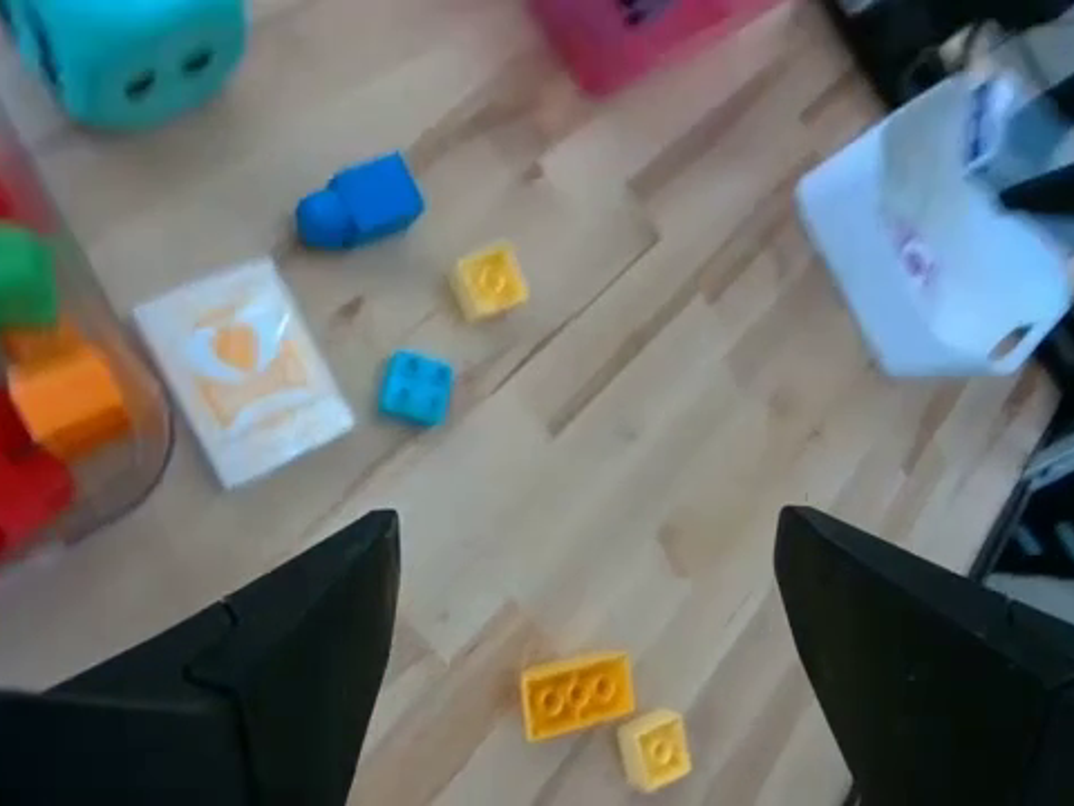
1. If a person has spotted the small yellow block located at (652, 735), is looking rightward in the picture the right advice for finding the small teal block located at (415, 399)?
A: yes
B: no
B: no
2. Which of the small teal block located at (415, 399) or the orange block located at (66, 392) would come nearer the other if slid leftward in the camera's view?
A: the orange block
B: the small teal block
B: the small teal block
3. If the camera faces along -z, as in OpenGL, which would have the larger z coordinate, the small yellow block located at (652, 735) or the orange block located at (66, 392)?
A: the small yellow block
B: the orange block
B: the orange block
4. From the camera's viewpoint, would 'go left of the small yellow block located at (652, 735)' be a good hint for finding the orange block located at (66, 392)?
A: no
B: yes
B: yes
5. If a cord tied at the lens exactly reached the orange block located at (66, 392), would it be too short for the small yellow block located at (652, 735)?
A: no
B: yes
B: yes
